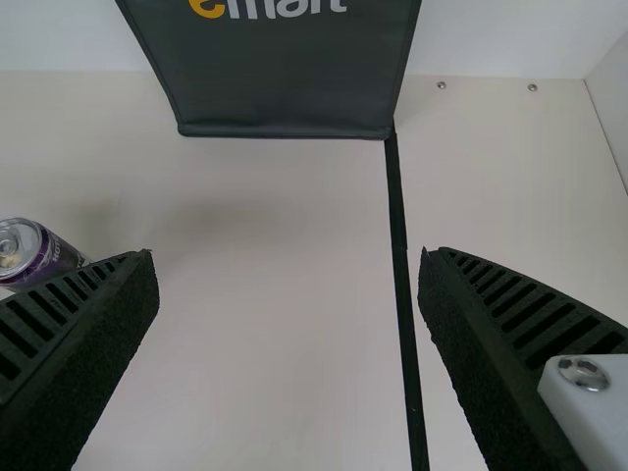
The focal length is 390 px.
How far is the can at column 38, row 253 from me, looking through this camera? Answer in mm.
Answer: Its depth is about 304 millimeters.
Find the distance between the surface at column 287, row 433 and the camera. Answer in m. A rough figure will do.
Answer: The camera is 0.38 meters from the surface at column 287, row 433.
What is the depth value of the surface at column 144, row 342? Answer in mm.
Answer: Close to 416 millimeters.
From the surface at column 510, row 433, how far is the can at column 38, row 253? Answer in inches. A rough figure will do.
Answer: Approximately 14 inches.
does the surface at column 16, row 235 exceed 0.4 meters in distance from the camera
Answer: No.
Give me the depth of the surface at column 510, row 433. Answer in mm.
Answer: About 64 millimeters.
